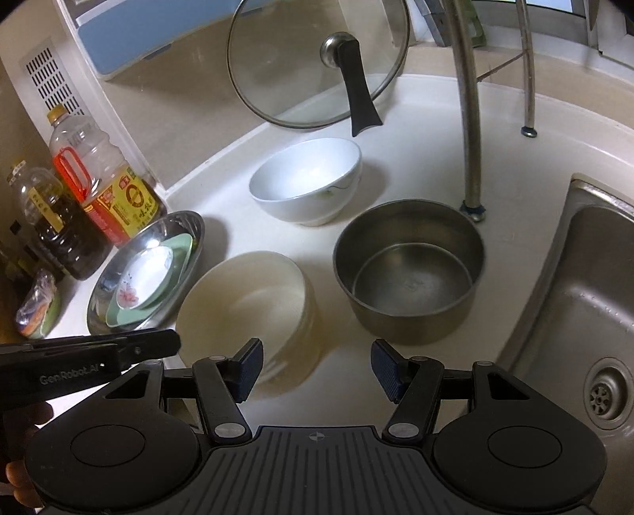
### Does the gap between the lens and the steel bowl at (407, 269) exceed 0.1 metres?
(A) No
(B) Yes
(B)

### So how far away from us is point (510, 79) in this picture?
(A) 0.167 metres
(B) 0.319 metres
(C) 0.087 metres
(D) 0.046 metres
(B)

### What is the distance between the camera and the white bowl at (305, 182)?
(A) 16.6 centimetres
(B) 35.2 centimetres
(B)

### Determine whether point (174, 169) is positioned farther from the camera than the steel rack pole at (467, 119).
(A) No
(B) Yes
(B)

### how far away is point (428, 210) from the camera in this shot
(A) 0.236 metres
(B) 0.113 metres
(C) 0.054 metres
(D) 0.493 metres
(A)

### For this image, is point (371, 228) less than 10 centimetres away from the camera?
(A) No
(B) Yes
(A)

